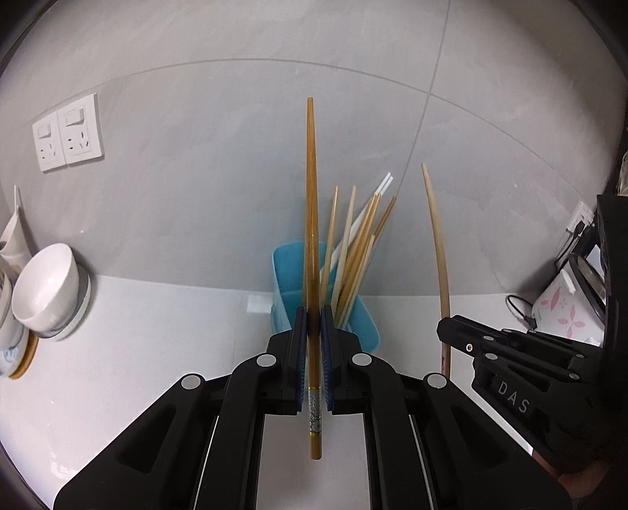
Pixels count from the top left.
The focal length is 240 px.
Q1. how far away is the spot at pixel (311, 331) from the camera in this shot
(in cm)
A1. 11.7 centimetres

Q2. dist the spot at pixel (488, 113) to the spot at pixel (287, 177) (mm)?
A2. 266 millimetres

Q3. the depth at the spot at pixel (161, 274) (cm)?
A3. 34.7 centimetres

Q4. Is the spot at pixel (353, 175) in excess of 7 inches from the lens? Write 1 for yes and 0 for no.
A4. 1

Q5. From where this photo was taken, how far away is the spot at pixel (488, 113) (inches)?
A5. 7.7 inches

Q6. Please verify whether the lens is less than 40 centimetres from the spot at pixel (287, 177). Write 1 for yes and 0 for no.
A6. 1

